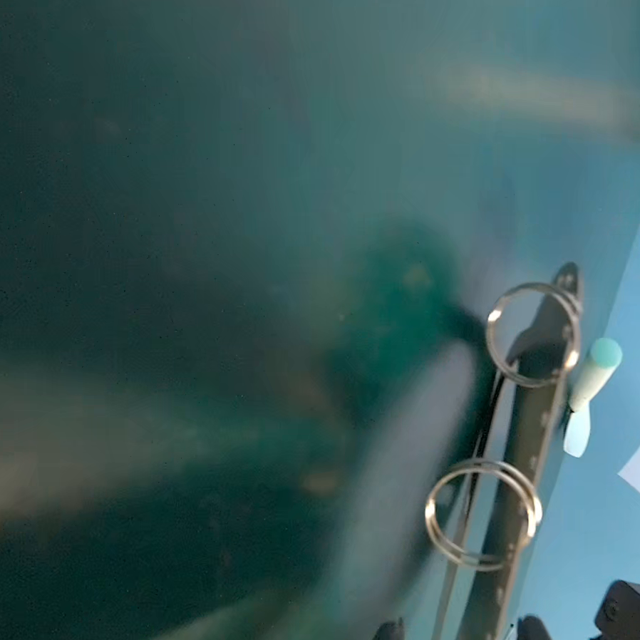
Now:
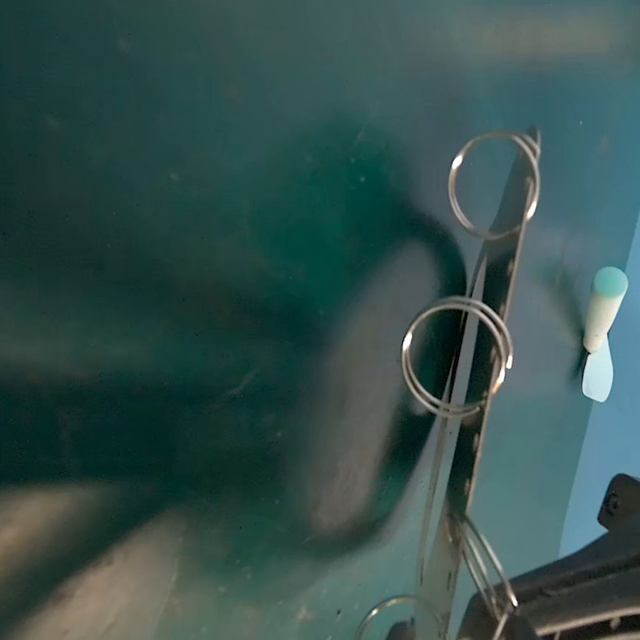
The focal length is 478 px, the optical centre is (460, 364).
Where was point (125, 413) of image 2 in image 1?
[268, 531]
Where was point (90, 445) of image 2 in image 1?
[238, 565]
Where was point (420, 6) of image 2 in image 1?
[523, 130]
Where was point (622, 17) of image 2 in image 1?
out of view
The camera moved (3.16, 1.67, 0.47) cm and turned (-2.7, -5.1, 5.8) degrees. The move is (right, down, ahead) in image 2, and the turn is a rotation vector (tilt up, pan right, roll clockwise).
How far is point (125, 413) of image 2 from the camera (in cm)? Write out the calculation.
In image 1: (268, 531)
Lens distortion: small, but non-square pixels can throw off triangulation
Depth by eye ≈ 7.6 cm
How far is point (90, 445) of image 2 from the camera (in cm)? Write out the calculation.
In image 1: (238, 565)
Lens distortion: small, but non-square pixels can throw off triangulation
Depth by eye ≈ 7.2 cm
